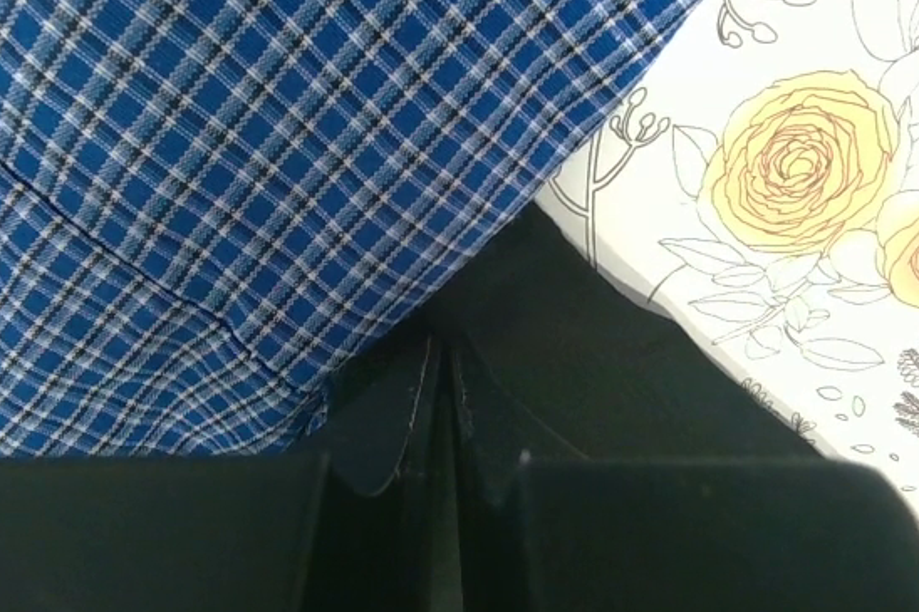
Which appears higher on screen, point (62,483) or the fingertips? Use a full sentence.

The fingertips are higher in the image.

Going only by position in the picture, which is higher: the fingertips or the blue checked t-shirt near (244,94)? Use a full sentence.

The blue checked t-shirt near (244,94) is higher in the picture.

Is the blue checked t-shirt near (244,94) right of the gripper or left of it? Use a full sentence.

Relative to the end effector, the blue checked t-shirt near (244,94) falls on the left.

